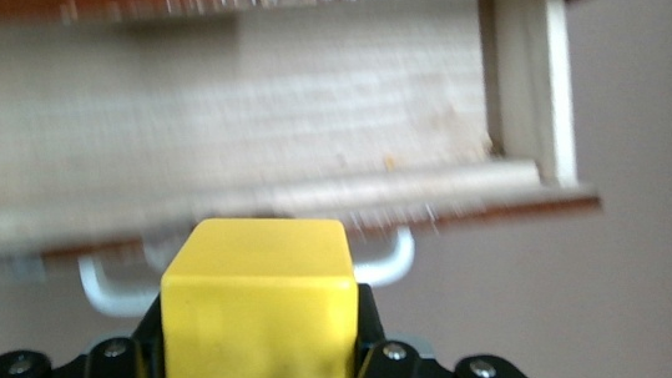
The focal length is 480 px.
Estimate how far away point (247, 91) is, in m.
0.268
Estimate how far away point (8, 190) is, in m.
0.256
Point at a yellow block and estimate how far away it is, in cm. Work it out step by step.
Position in the image: (258, 293)
Opposite edges: (163, 325), (355, 325)
Apparent size = 355 - 163 = 192 px
True size ≈ 4.9 cm
Depth = focal length · true size / apparent size = 480 · 4.9 / 192 = 12.2 cm
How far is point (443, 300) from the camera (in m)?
0.405
